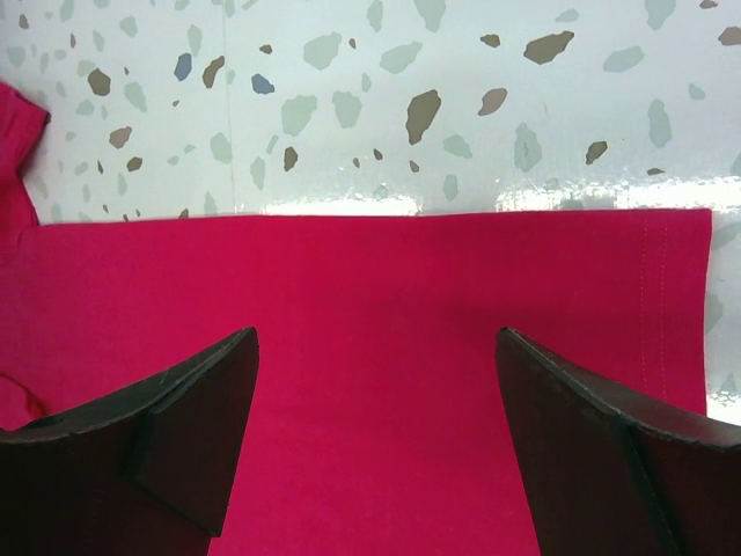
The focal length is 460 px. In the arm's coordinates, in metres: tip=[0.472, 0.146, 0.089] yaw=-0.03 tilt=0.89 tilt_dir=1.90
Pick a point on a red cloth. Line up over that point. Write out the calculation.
Red cloth: at (376, 452)
Spot straight below the gripper: (438, 313)
Error right in the picture ~ -0.033 m
Error up in the picture ~ -0.075 m
Picture right, in the arm's axes = (cos(yaw), sin(yaw)) = (cos(-0.03), sin(-0.03)) = (1.000, -0.030)
Picture up, in the arm's axes = (-sin(yaw), cos(yaw)) = (0.030, 1.000)
Move = error right * picture right + error up * picture up = -0.033 * (1.000, -0.030) + (-0.075) * (0.030, 1.000) = (-0.035, -0.074) m
Goal = tip + move = (0.472, 0.146) + (-0.035, -0.074) = (0.437, 0.072) m
Distance to move = sqrt((-0.035)**2 + (-0.074)**2) = 0.082 m
Lined up already (within 0.02 m)? 0.082 >= 0.02, so no
